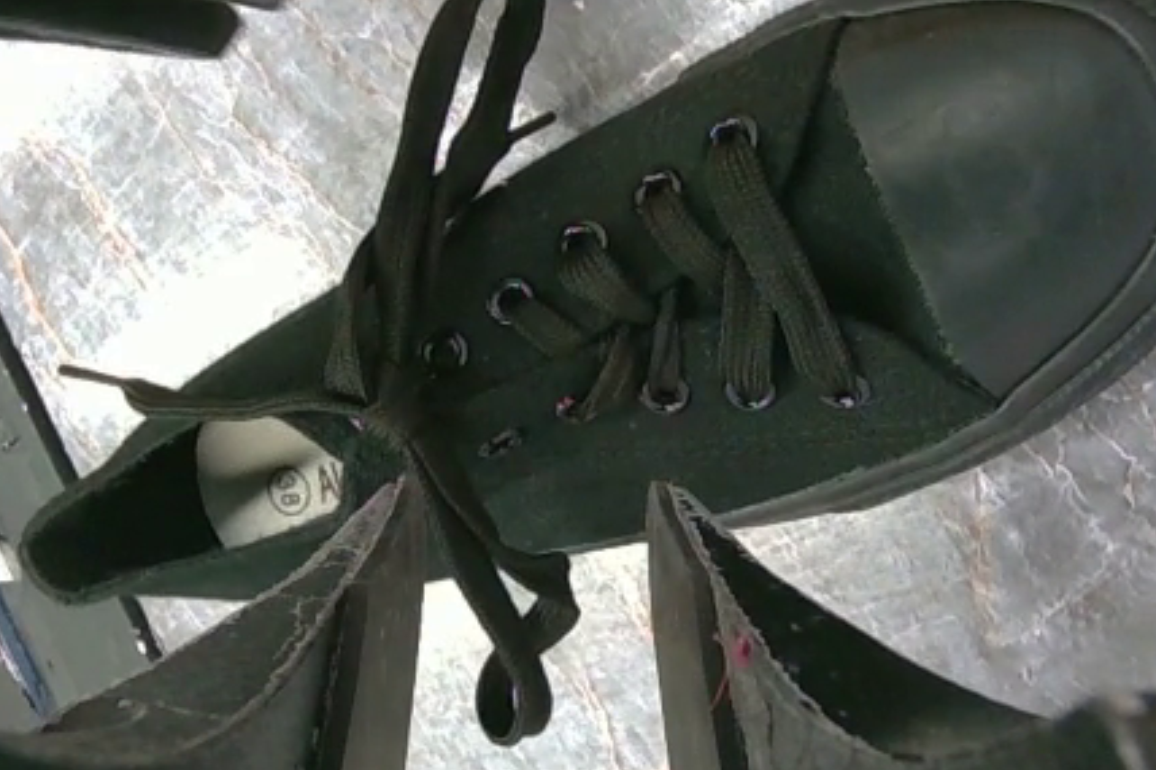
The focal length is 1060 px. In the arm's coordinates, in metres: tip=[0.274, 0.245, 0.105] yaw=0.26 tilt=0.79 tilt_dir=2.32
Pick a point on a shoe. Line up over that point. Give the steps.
Shoe: at (814, 282)
Where the gripper would land: (666, 424)
Error right in the image ≈ 0.029 m
Error up in the image ≈ 0.030 m
Image right, in the arm's axes = (cos(yaw), sin(yaw)) = (cos(0.26), sin(0.26)) = (0.966, 0.257)
Image up, in the arm's axes = (-sin(yaw), cos(yaw)) = (-0.257, 0.966)
Move = error right * image right + error up * image up = 0.029 * (0.966, 0.257) + 0.030 * (-0.257, 0.966) = (0.020, 0.036) m
New position = tip + move = (0.274, 0.245) + (0.020, 0.036) = (0.294, 0.281) m
Length of the move = sqrt(0.020^2 + 0.036^2) = 0.041 m
Lined up already (within 0.02 m)? 0.041 >= 0.02, so no
